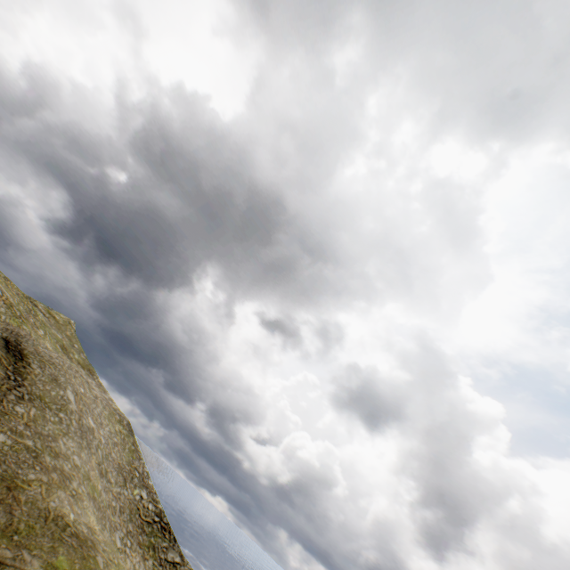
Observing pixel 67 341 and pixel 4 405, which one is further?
pixel 67 341

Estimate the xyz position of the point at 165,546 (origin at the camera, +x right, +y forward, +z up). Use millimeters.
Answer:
(-14317, 34062, -31242)

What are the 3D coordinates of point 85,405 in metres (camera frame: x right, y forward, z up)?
(-23.09, 32.91, -13.93)

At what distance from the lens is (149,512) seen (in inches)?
1419

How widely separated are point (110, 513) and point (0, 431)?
1660cm

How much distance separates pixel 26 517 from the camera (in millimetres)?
16484

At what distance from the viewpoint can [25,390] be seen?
82.6 feet

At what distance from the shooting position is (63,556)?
1599cm

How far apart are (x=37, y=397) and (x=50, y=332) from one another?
26187 mm

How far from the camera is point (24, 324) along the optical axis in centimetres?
3522

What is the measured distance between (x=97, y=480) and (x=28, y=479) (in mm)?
11986

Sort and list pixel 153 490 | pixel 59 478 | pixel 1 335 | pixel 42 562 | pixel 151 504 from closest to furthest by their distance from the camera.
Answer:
pixel 42 562 → pixel 59 478 → pixel 1 335 → pixel 151 504 → pixel 153 490

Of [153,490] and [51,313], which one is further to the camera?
[51,313]

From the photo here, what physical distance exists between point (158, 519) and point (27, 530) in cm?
2628

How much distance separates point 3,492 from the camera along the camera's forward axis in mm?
16703

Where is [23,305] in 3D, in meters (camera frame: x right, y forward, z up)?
(-37.58, 40.97, -3.01)

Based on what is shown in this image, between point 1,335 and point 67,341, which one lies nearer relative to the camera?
point 1,335

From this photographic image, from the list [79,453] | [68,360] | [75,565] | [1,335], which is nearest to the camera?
[75,565]

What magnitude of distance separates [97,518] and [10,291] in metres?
32.6

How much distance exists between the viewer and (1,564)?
13.7m

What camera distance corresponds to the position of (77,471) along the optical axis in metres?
24.0

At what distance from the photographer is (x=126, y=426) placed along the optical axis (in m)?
45.1

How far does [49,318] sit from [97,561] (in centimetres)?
5027
